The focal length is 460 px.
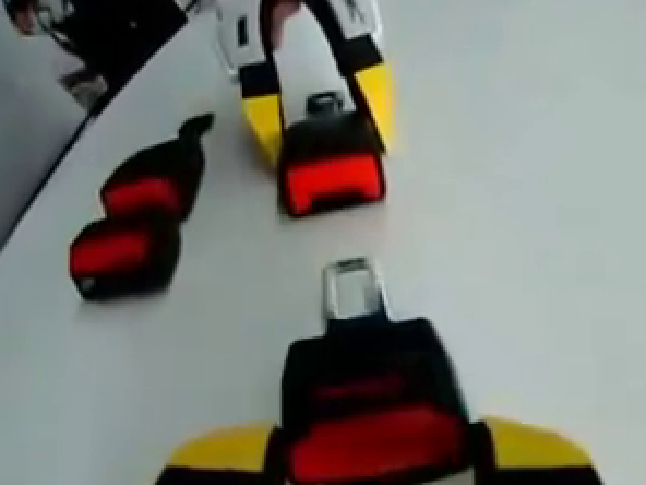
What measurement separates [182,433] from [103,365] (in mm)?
57

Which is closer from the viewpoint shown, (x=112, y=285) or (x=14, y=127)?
(x=112, y=285)

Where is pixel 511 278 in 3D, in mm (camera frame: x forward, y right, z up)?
(168, 73, -14)

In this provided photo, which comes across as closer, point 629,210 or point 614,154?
point 629,210

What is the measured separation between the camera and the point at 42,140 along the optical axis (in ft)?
1.32

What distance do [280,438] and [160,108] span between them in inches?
15.91

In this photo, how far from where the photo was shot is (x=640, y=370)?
12.2 cm

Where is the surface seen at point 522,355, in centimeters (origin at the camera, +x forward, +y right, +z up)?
(14.1, 6.6, -3.8)

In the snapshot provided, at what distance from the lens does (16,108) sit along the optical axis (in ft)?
1.24

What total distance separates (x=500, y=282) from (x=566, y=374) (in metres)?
0.05

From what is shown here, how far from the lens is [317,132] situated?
24.2cm

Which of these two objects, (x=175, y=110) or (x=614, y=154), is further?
(x=175, y=110)

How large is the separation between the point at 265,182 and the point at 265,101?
47mm

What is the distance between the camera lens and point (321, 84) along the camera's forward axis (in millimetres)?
382

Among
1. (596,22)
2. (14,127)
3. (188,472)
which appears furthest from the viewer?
(596,22)

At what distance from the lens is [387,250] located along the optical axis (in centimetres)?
19.8

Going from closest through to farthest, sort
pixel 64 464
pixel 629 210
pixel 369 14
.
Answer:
pixel 64 464, pixel 629 210, pixel 369 14

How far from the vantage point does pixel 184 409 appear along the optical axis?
0.15m

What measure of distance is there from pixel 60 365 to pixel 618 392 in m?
0.22

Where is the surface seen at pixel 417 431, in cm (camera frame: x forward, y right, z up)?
(10.5, 2.3, -4.7)

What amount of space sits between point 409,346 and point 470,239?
3.17 inches

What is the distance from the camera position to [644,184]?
19.2cm

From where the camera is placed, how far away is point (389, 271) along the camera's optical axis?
0.19 meters
